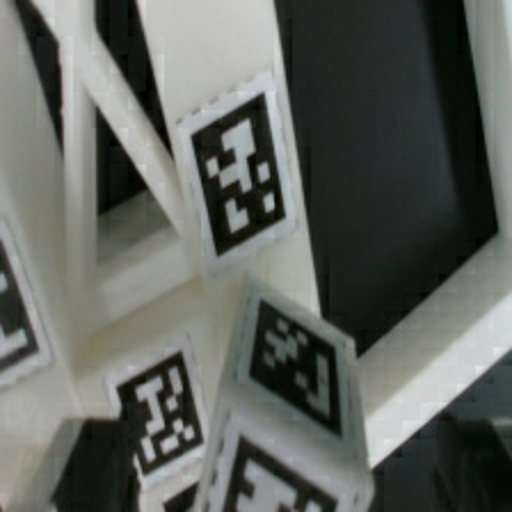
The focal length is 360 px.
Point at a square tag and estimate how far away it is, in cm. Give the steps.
Location: (236, 163)
Opposite edges: (191, 178), (286, 163)
Apparent size = √((286 - 191)² + (178 - 163)²) = 96 px
Physical size ≈ 2.5 cm
Distance from the camera = focal length × physical size / apparent size = 360 × 2.5 / 96 = 9.4 cm
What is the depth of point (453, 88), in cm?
19.8
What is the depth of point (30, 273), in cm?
9.7
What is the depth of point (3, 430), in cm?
10.5
